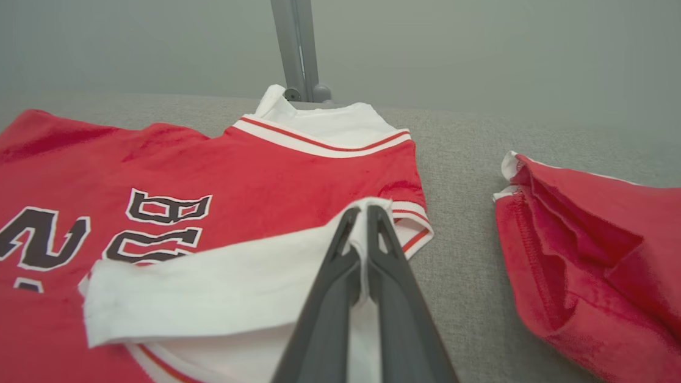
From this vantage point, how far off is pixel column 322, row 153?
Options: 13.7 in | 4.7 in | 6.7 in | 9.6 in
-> 9.6 in
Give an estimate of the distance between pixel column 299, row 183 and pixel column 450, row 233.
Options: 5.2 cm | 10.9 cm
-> 10.9 cm
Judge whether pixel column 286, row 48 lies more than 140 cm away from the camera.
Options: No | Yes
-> No
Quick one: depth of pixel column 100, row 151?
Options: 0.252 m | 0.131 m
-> 0.252 m
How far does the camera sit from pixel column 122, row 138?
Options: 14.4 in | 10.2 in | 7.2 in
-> 10.2 in
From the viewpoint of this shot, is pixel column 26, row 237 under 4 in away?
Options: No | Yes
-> No
